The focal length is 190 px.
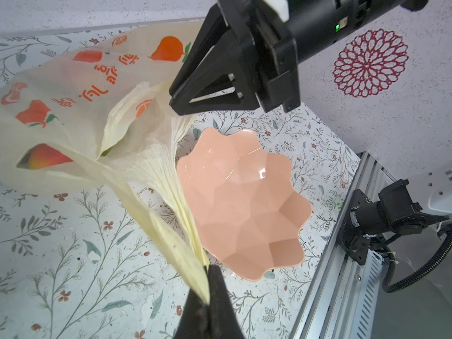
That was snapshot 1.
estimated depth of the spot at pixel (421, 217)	37.9 cm
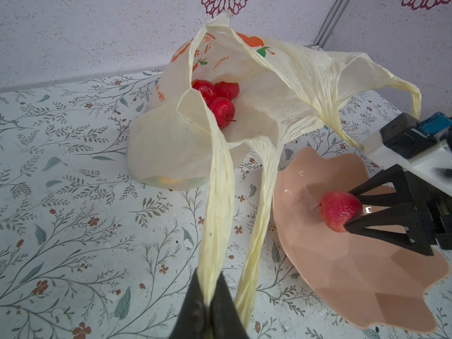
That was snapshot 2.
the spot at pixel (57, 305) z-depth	21.6 cm
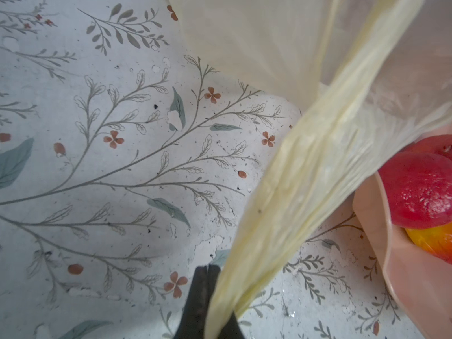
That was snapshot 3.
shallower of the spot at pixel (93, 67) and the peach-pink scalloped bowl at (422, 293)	The spot at pixel (93, 67)
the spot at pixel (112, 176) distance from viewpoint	12.5 cm
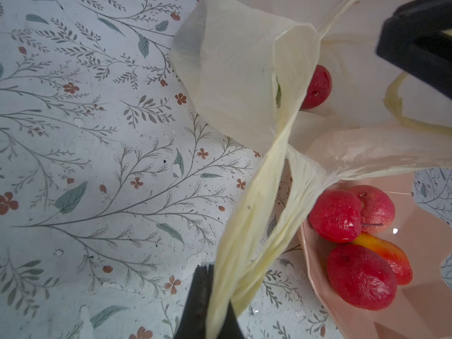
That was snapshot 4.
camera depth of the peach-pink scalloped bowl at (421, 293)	25.9 cm
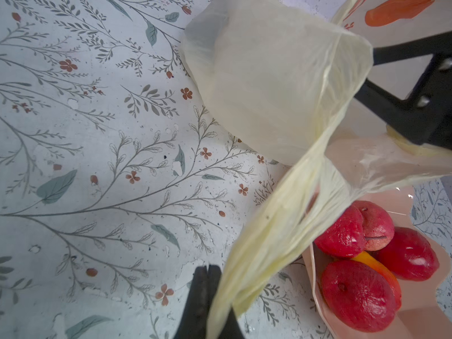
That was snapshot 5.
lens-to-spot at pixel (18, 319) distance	11.8 cm
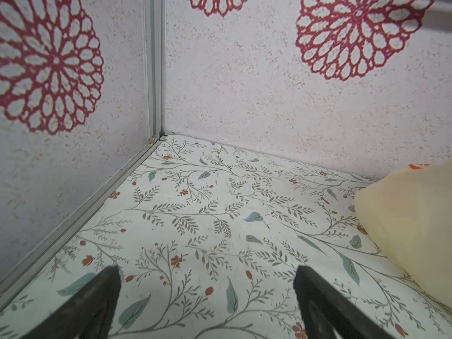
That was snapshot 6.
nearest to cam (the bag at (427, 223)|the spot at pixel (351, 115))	The bag at (427, 223)
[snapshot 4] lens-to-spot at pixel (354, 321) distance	20.8 cm
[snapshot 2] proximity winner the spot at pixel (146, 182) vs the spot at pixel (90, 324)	The spot at pixel (90, 324)
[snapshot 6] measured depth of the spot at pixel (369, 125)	44.1 cm
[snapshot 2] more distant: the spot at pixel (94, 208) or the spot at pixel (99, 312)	The spot at pixel (94, 208)
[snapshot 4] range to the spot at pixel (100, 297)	15.9 cm
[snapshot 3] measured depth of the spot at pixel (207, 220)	14.3 cm
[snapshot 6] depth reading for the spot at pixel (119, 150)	38.0 cm
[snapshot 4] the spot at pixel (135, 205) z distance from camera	19.2 cm
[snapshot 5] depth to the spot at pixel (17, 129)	14.6 cm
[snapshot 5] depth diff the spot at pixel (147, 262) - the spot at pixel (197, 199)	-4.0 cm
